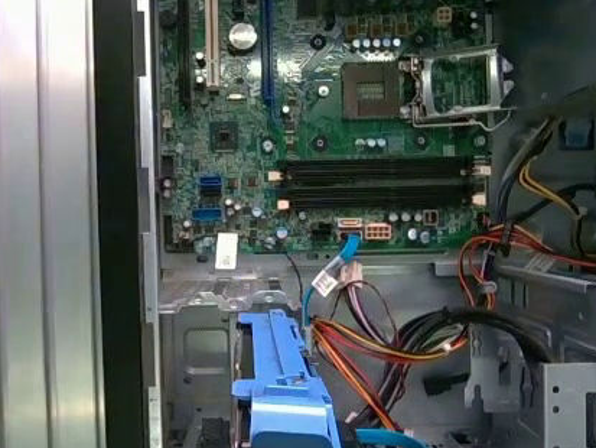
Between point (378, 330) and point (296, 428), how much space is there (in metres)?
0.300

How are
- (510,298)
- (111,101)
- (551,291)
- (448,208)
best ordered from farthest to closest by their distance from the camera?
(448,208) → (510,298) → (551,291) → (111,101)

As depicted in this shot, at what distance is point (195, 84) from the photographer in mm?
419

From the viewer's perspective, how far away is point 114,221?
267 millimetres

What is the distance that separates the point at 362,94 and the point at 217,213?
139mm

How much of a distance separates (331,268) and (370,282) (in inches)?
2.77

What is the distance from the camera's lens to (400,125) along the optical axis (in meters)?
0.433

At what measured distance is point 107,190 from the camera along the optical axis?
0.266 metres

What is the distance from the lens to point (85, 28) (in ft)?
1.415

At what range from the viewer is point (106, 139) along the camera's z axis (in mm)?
265

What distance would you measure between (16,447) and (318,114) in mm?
356

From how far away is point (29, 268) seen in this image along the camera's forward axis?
0.434m

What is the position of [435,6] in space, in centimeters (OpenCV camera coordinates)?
(10.0, -16.0, 43.2)

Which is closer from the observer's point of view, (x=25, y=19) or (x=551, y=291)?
(x=551, y=291)

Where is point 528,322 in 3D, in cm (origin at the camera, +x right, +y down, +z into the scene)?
(14.7, 6.4, 38.0)

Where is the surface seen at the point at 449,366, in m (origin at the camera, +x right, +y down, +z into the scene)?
(0.116, 0.110, 0.453)

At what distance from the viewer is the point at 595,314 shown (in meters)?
0.310

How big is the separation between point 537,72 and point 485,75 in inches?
2.34

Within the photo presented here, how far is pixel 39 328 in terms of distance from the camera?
0.436 meters

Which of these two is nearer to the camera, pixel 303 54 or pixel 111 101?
pixel 111 101

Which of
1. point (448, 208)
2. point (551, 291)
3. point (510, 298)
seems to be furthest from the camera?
point (448, 208)

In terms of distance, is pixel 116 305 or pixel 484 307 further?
pixel 484 307

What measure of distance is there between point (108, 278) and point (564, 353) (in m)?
0.259
